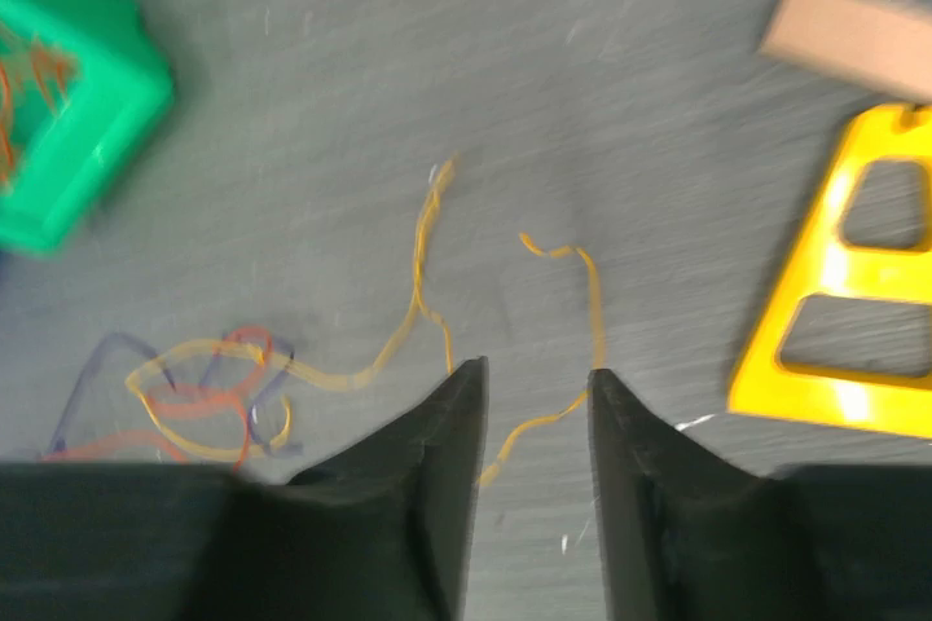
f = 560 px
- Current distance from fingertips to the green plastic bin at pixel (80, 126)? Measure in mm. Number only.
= 250
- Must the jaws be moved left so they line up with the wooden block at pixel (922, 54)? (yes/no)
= No
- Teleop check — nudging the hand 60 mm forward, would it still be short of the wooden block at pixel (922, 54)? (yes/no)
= Yes
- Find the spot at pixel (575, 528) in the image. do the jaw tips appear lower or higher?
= Higher
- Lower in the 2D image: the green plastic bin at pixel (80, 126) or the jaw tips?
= The jaw tips
